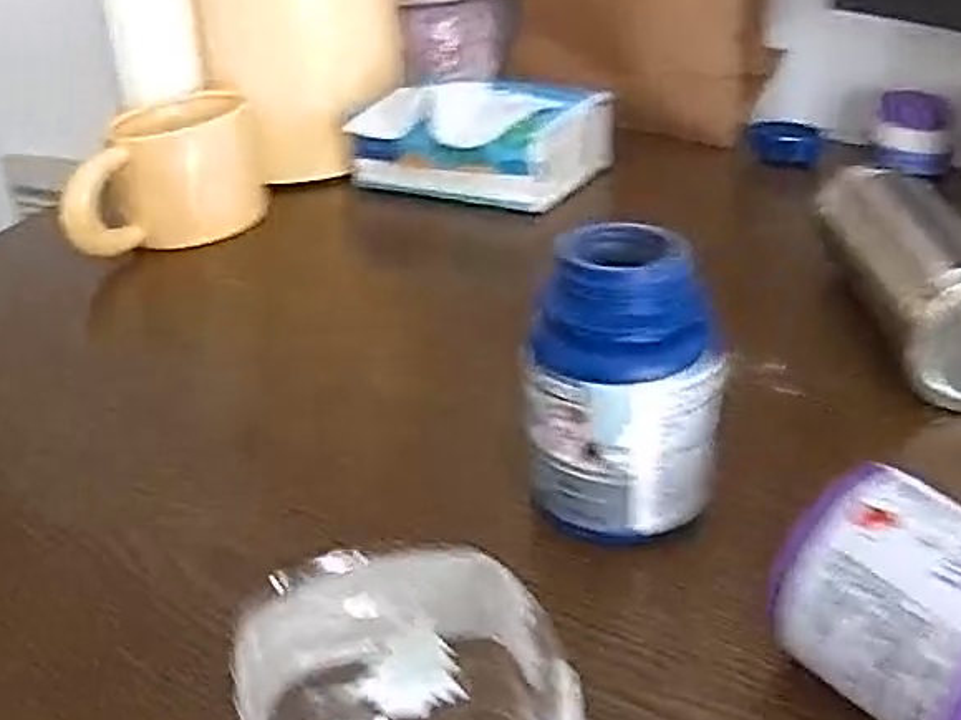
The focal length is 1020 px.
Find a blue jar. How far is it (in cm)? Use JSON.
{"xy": [622, 353], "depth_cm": 30.9}
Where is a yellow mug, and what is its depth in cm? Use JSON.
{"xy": [181, 159], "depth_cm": 54.2}
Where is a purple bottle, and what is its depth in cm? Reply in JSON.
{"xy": [907, 600], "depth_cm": 24.6}
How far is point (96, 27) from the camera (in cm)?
105.3
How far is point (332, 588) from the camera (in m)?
0.208
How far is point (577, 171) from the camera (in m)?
0.609
